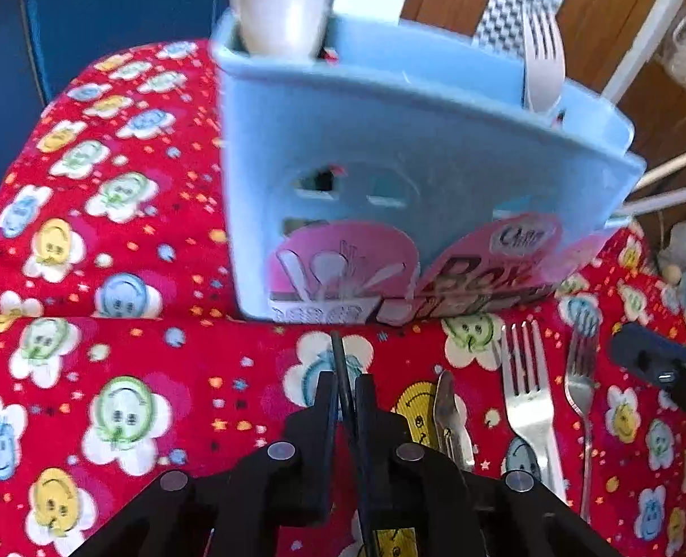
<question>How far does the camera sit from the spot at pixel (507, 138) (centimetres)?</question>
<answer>7.7 cm.</answer>
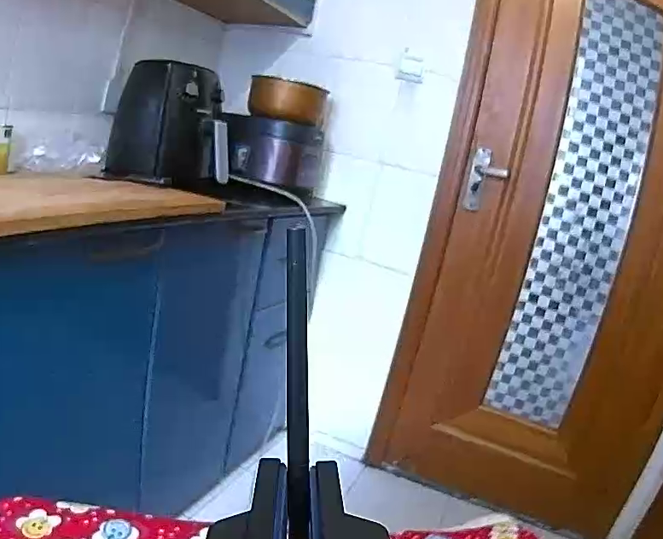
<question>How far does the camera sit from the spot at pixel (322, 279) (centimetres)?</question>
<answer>163.8 cm.</answer>
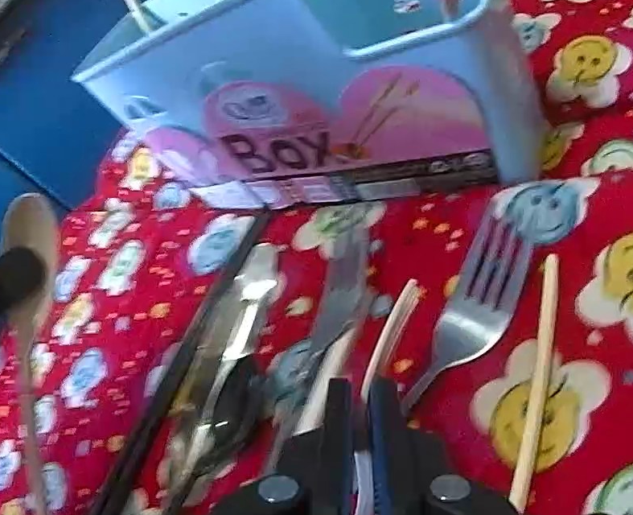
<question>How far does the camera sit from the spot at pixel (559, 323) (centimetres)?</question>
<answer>13.5 cm.</answer>
